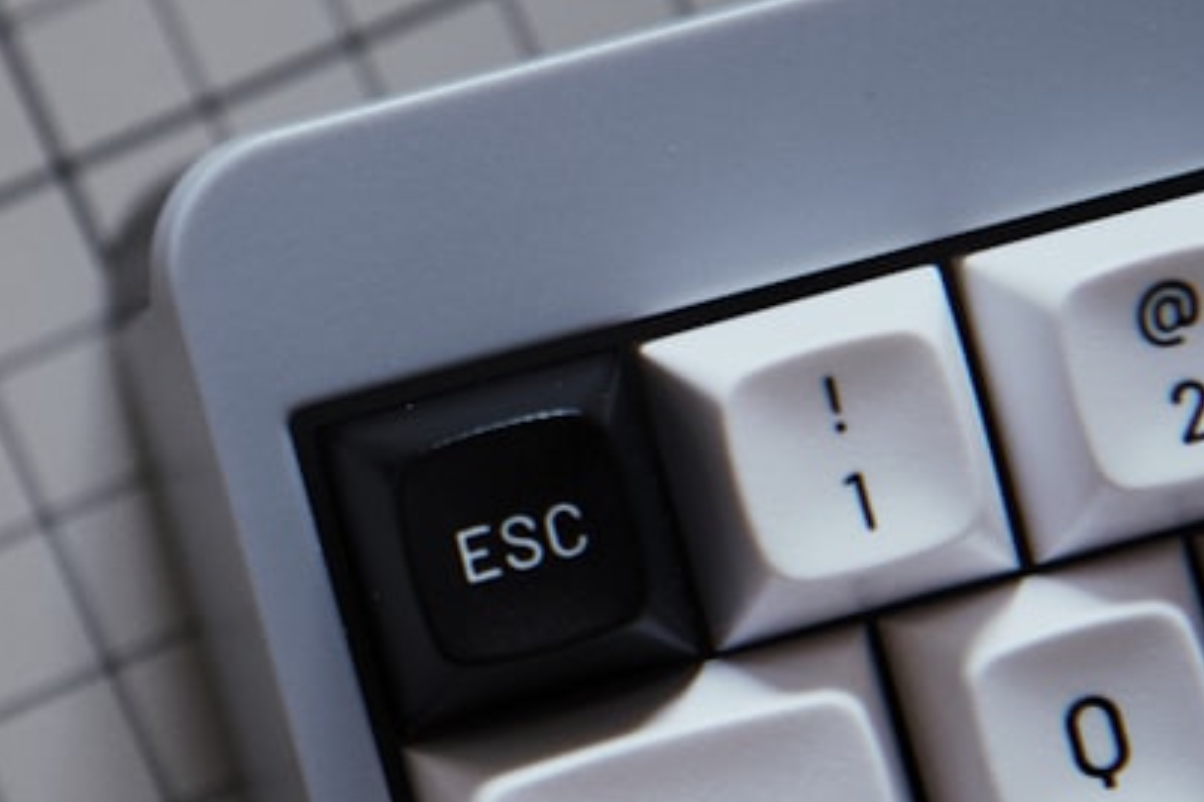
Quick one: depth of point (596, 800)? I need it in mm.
roughly 157 millimeters
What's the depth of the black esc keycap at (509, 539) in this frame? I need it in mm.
roughly 158 millimeters
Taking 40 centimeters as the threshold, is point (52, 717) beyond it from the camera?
no
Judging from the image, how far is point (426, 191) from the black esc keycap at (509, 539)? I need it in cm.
roughly 2.0 centimeters
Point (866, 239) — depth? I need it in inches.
roughly 6.4 inches
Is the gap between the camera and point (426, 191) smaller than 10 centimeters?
no
